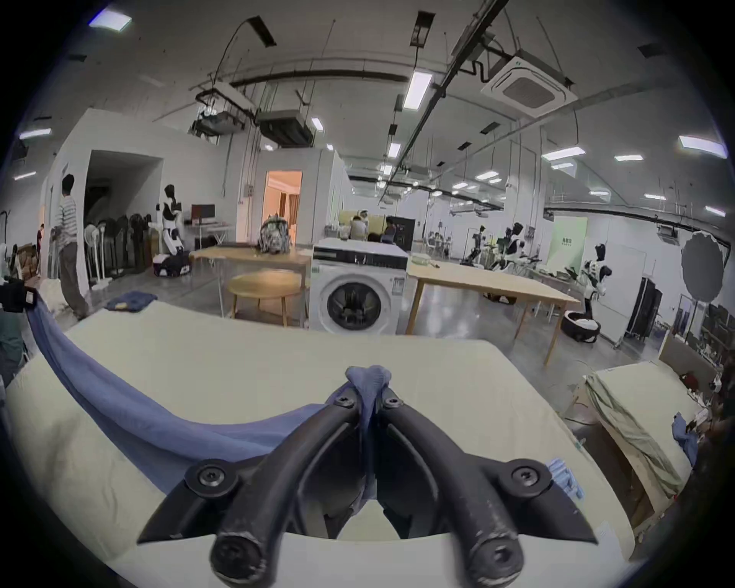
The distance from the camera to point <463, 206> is 714.7 centimetres.
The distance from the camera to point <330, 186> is 566.8 centimetres.
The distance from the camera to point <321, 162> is 528.7 centimetres.
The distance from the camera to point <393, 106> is 528.1 centimetres.
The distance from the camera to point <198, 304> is 200.7 centimetres.
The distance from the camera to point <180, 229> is 366.0 centimetres.
